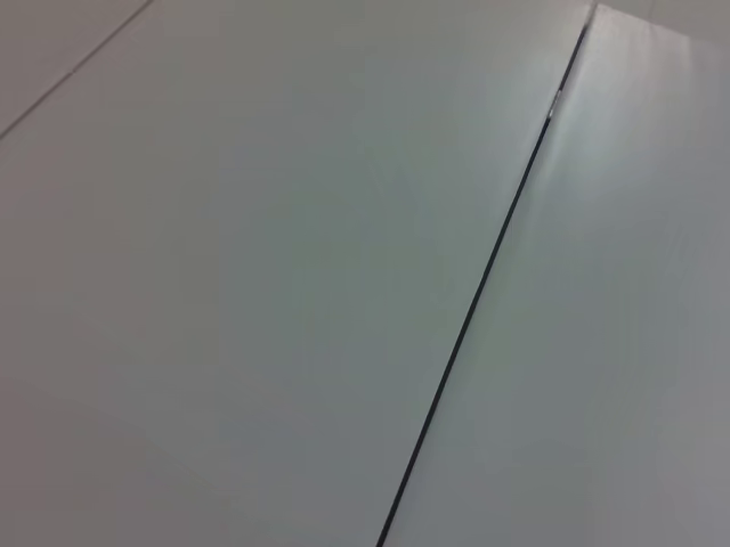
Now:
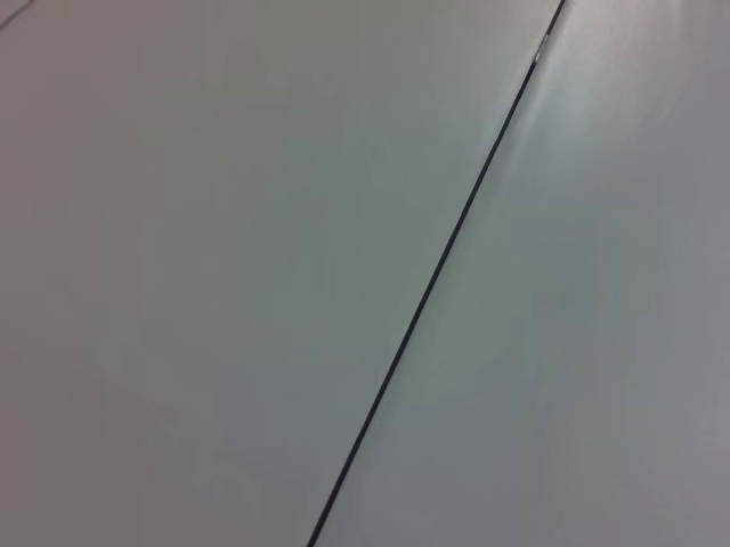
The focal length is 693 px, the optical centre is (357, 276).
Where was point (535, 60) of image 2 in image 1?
[549, 116]
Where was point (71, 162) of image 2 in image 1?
[104, 237]
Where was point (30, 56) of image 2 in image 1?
[62, 136]
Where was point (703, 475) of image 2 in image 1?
out of view
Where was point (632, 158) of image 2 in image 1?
[652, 208]
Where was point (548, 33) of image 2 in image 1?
[560, 89]
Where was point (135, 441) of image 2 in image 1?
[171, 513]
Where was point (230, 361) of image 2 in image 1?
[263, 428]
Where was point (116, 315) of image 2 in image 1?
[150, 386]
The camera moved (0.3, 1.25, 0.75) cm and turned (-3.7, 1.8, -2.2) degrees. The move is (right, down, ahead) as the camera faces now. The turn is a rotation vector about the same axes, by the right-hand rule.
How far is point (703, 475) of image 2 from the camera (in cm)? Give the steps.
Same point in image 1: out of view, so can't triangulate
Depth by eye ≈ 46.0 cm
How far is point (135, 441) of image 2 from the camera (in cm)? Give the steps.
Same point in image 1: (171, 513)
Lens distortion: small
Corrected for the turn = (171, 513) rotated by (3.7, -1.8, 2.2) degrees = (143, 458)
Parallax in y = 458 − 441 = 17 px
Pixels from centre = 458 − 276 = 182 px
Depth = (focal length × move down − pixels from centre × move ahead) ÷ parallax = (693 × 1.25 − 182 × 0.75) ÷ 17 = (866.25 − 136.5) ÷ 17 = 729.75 ÷ 17 = 42.9 cm
